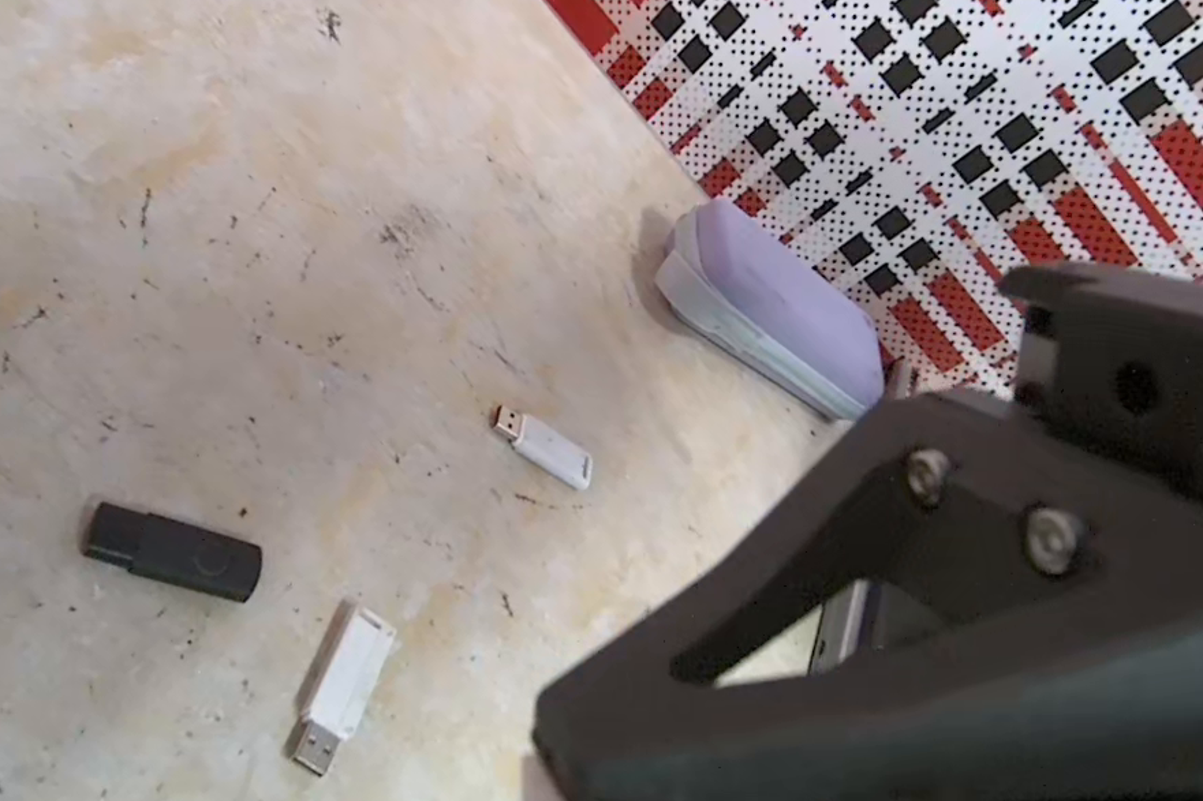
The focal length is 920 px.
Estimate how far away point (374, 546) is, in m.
0.352
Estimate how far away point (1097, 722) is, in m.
0.093
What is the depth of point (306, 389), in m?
0.365
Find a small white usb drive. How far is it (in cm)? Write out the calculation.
Position in the image: (516, 426)
Endpoints: (494, 416), (590, 474)
Size in the image = √((590 - 494)² + (474 - 416)²) = 112 px
Real size ≈ 5.3 cm
Depth = focal length × real size / size in the image = 920 × 5.3 / 112 = 43.5 cm
